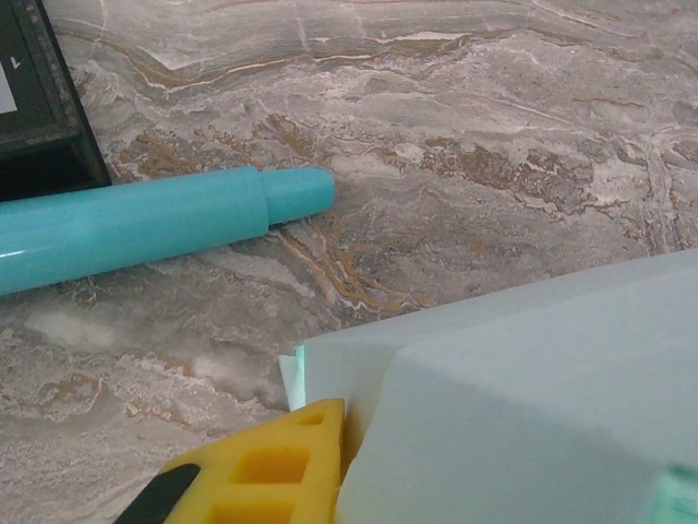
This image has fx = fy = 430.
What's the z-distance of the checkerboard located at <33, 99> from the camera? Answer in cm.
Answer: Roughly 16 cm from the viewpoint.
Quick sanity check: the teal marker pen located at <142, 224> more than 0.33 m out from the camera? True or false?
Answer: False.
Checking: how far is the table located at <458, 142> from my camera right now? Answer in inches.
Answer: Estimated at 10 in.
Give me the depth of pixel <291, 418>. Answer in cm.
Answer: The depth is 8 cm.
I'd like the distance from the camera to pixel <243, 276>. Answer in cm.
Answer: That's 20 cm.
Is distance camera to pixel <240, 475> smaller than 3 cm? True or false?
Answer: False.
